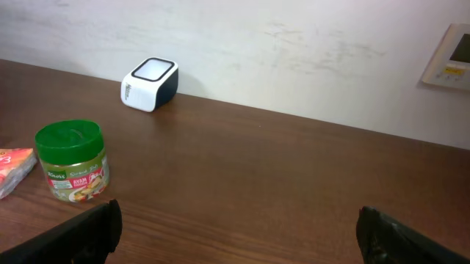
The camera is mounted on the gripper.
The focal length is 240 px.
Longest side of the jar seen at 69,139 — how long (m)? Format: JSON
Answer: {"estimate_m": 0.099}
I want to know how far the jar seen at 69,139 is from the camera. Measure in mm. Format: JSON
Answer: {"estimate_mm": 267}
